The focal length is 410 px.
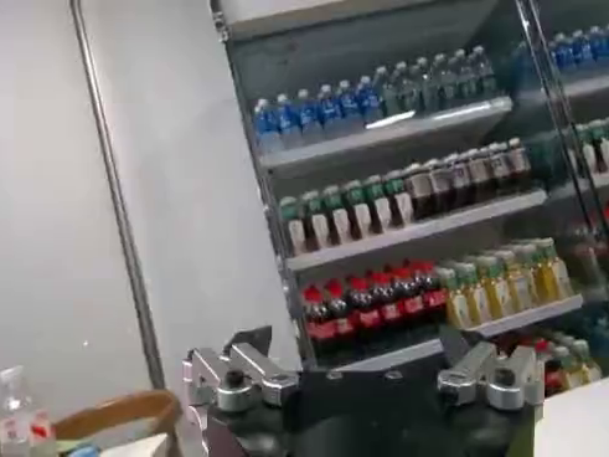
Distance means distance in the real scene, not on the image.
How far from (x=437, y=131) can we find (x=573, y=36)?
63.9 cm

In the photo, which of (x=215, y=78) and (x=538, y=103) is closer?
(x=538, y=103)

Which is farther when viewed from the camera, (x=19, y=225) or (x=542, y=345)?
(x=19, y=225)

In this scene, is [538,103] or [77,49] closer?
[538,103]

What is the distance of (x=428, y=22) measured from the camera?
1440 mm

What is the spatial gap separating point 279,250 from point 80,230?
113.8cm

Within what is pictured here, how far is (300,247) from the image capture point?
4.253 ft

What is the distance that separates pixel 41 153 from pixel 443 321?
1.827 meters

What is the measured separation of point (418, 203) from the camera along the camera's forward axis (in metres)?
1.336

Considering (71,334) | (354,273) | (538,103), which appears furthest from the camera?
(71,334)

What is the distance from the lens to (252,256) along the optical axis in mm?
1826

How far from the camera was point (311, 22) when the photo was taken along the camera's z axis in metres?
1.367

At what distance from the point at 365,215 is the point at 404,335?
0.405 metres

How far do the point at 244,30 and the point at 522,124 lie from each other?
98.4 centimetres

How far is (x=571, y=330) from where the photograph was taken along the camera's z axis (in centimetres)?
137.8

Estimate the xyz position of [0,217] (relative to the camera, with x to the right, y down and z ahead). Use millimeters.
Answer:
(-1307, -44, 1849)

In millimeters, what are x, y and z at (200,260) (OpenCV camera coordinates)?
(-453, 140, 1828)

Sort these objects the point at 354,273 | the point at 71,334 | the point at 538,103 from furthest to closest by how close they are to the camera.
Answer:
the point at 71,334 → the point at 354,273 → the point at 538,103

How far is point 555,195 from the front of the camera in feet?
4.267

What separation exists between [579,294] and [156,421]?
1.380 m

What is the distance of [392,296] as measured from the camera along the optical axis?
1.274 m

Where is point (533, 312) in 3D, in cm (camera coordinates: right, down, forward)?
(72.5, 26.5, 123.7)

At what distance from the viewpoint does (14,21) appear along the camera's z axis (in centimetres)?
196.7
